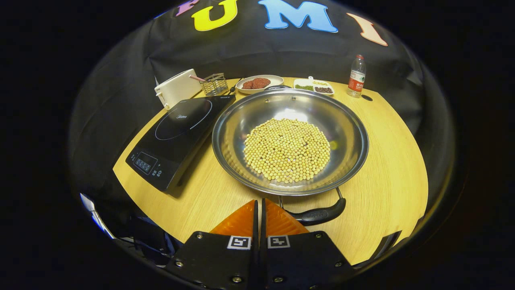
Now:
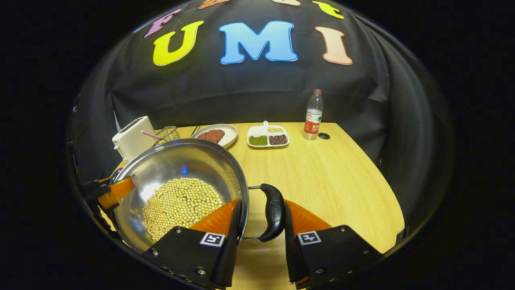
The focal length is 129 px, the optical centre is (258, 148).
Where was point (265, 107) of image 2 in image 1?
[310, 66]
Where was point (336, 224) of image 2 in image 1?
[380, 170]
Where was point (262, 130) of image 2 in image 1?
[307, 82]
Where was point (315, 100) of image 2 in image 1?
[358, 64]
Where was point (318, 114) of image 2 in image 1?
[362, 75]
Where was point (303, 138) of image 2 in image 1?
[347, 95]
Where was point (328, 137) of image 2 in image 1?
[371, 99]
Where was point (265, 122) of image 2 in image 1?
[310, 77]
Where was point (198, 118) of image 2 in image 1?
[243, 72]
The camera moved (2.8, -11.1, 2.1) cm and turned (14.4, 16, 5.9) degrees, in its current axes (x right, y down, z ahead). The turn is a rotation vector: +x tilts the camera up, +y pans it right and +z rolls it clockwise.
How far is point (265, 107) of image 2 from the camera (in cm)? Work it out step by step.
Match in image 1: (310, 66)
Lens distortion: too large to triangulate
Depth ≈ 58.9 cm
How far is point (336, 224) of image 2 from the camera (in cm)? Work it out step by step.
Match in image 1: (380, 170)
Lens distortion: too large to triangulate
Depth ≈ 19.8 cm
